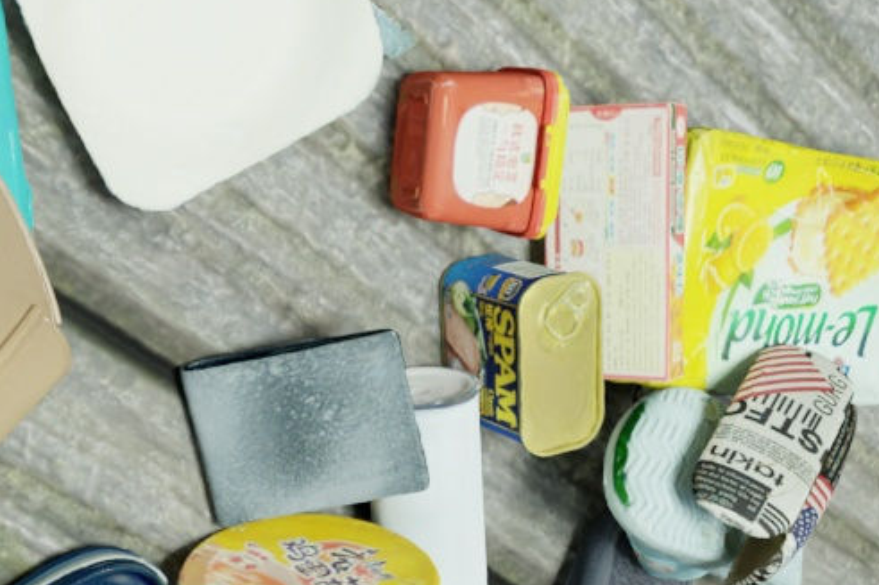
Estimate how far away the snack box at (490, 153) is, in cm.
88.9
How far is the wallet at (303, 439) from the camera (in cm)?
88.4
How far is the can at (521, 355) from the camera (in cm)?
93.3
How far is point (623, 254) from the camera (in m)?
0.925
